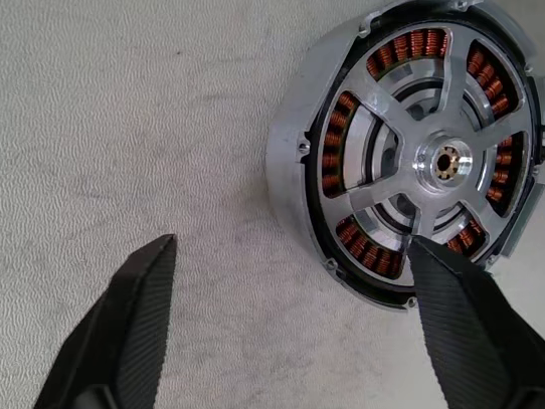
Query: What is the true 3D distance from pixel x=502, y=95 to the round silver-rimmed motor housing at x=414, y=160 in centimeters? Just the number.
Result: 4.3
Query: Find which of the silver-hubbed spoked rotor at x=445, y=162 and pixel x=431, y=272 lies farther from the camera.
Result: silver-hubbed spoked rotor at x=445, y=162
Query: Please tell me the depth of the round silver-rimmed motor housing at x=414, y=160 as seen from the camera. Use centimeters. Just the number.
Result: 12.0
Query: What's the depth of pixel x=58, y=173 in this frame in centimeters? Just the number.
Result: 10.1
Query: Where along the depth axis is pixel x=502, y=95, counting from the camera in centimeters? Just the number.
Result: 13.4
Query: i need the depth for pixel x=25, y=67
Use centimeters. Just the number.
Result: 9.3
Query: How far into the scene is pixel x=357, y=76, counting from the camera in centimeters? Just the number.
Result: 10.9
Query: how about pixel x=7, y=185, is it farther than 5 centimeters from the camera
Result: Yes
